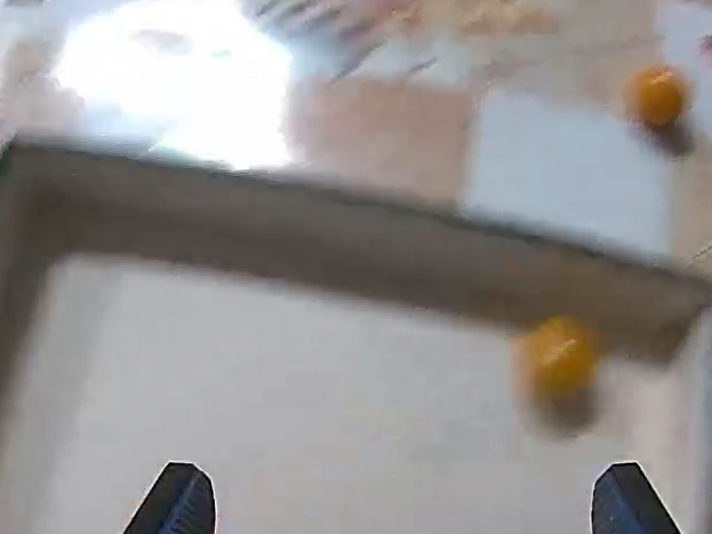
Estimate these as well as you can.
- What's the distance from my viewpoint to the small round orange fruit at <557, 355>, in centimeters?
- About 18.9 centimeters.
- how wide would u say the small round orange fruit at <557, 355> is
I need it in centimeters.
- Roughly 2.1 centimeters.
